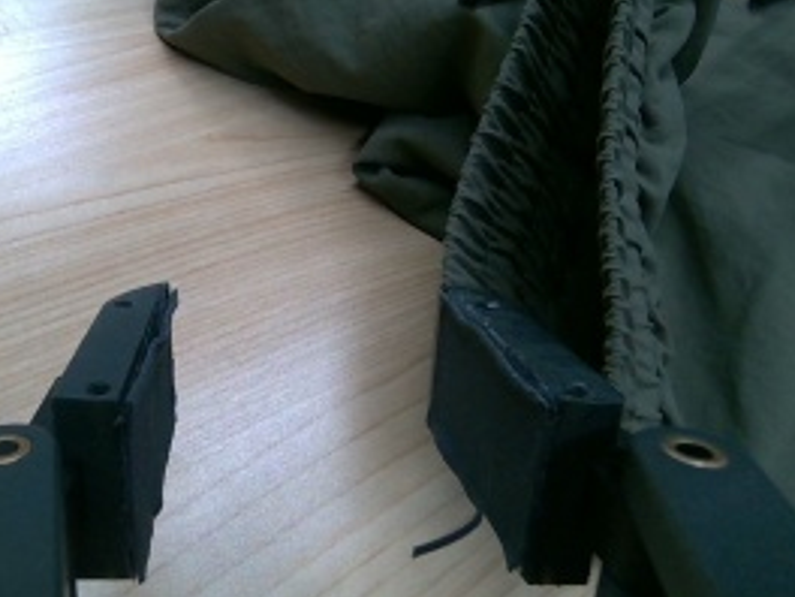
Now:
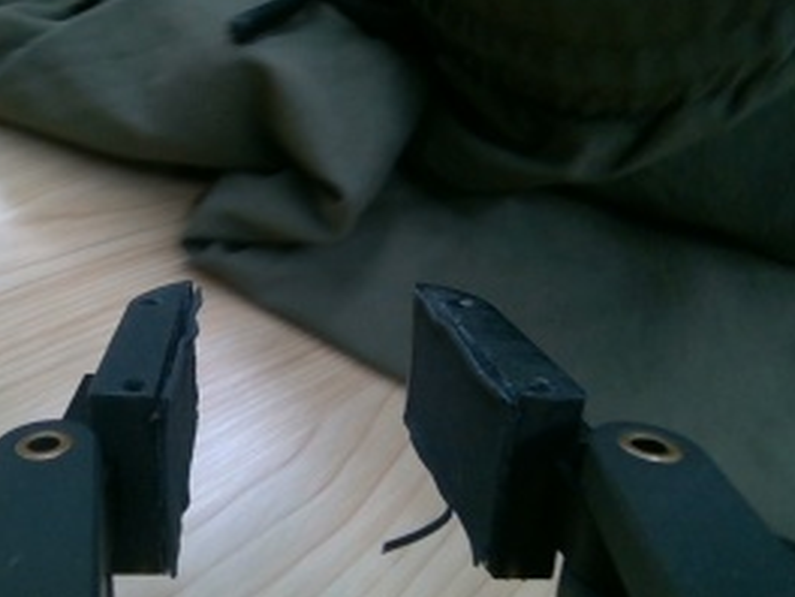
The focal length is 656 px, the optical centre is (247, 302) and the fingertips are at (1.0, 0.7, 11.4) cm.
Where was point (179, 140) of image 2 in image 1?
[375, 78]
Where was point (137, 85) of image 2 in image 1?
[348, 24]
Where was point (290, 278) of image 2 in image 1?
[448, 205]
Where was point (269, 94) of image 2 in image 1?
[475, 50]
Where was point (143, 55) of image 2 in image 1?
out of view
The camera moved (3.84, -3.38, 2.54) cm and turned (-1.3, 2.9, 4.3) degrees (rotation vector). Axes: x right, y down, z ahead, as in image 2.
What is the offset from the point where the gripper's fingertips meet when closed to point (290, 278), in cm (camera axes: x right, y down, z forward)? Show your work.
Match in image 1: (448, 205)
Lens distortion: small
Corrected for the turn = (448, 205) rotated by (1.3, -2.9, -4.3) degrees = (405, 178)
Shift in x = 405 - 290 = 115 px
Pixels from centre = 405 - 247 = 158 px
Depth = (focal length * move right - pixels from centre * move ahead) / shift = (656 * 3.84 - 158 * 2.54) / 115 = (2519.04 - 401.32) / 115 = 2117.72 / 115 = 18.4 cm
Right of the camera = (x - centre x) * depth / focal length = (290 - 247) * 18.4 / 656 = 1.2 cm
Down from the camera = (y - centre y) * depth / focal length = (278 - 302) * 18.4 / 656 = -0.7 cm
From the fingertips = (right, down, depth) - fingertips = (1.2, -0.7, 18.4) - (1.0, 0.7, 11.4) = (0.2, -1.4, 7.0) cm
Between the fingers? no
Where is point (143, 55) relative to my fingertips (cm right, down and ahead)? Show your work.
Match in image 1: out of view, so can't triangulate
Depth by eye ≈ 18.8 cm
Right of the camera = (x - centre x) * depth / focal length = (143 - 247) * 18.8 / 656 = -3.0 cm
Down from the camera = (y - centre y) * depth / focal length = (55 - 302) * 18.8 / 656 = -7.1 cm
From the fingertips = (right, down, depth) - fingertips = (-3.0, -7.1, 18.8) - (1.0, 0.7, 11.4) = (-4.0, -7.8, 7.4) cm
Between the fingers? no
